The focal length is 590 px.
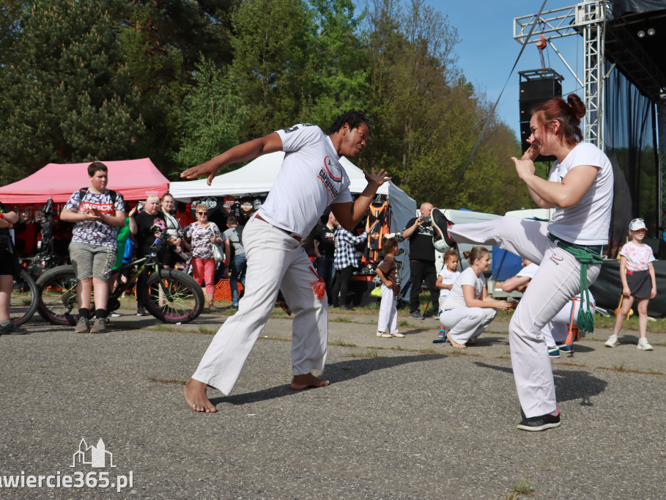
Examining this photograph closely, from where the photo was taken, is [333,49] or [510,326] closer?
[510,326]

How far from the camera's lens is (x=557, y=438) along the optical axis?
3300 mm

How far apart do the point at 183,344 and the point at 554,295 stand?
408cm

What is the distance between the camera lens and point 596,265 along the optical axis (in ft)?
11.8

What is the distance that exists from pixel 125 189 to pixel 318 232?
596 centimetres

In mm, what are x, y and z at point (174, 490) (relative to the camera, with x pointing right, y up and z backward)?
(-656, -992, -2445)

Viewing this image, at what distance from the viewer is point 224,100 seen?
94.7 ft

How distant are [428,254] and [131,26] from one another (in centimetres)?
2947

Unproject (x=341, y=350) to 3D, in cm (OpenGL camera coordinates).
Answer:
(9, -107, -625)

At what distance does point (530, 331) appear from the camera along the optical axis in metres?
3.54

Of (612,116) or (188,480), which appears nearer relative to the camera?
(188,480)

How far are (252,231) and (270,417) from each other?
120cm

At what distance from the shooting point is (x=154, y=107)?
103 ft

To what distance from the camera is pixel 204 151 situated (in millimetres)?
27994

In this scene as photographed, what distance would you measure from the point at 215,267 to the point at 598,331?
6615 millimetres

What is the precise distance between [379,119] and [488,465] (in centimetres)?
2889

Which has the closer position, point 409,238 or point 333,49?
point 409,238

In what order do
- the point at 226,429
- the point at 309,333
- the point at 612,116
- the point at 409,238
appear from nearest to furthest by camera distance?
the point at 226,429 → the point at 309,333 → the point at 409,238 → the point at 612,116

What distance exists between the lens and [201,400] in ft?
12.0

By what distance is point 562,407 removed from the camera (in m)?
3.96

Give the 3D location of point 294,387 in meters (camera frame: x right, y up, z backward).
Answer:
(-0.28, -1.00, -4.27)

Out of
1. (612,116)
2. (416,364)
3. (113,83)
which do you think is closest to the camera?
(416,364)

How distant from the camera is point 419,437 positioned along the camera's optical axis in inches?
127
